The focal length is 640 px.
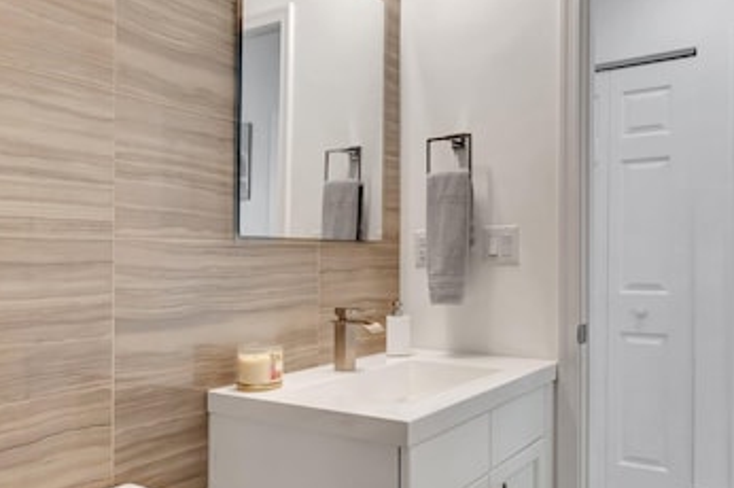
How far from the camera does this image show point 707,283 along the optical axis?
2.36m

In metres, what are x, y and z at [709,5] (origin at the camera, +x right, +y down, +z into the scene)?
(1.36, -0.95, 2.40)

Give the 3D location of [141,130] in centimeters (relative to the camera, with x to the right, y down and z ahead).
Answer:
(-45, -23, 139)

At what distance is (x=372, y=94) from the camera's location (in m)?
1.95

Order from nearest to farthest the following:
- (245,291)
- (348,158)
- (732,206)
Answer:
(245,291), (348,158), (732,206)

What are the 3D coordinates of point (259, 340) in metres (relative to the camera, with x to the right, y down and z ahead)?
(-0.25, 0.24, 1.61)

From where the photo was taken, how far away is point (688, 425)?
2.40m

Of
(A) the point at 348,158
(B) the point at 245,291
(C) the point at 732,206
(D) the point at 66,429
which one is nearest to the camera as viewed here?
(D) the point at 66,429

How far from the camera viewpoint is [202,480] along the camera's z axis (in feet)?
4.81

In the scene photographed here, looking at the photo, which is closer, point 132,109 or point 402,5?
point 132,109

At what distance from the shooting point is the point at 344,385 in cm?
161

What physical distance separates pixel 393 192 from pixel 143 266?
2.89 feet

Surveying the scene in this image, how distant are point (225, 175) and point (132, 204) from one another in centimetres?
25

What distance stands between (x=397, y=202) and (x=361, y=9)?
1.92 ft

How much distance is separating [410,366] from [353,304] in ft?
0.82

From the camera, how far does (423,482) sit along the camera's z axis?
1.18m

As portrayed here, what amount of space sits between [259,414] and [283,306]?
370 millimetres

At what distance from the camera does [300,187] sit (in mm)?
1724

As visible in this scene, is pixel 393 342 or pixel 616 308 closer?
pixel 393 342

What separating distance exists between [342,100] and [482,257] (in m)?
0.61

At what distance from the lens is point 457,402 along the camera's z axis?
4.18 ft

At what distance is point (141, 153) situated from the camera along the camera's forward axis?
138 centimetres
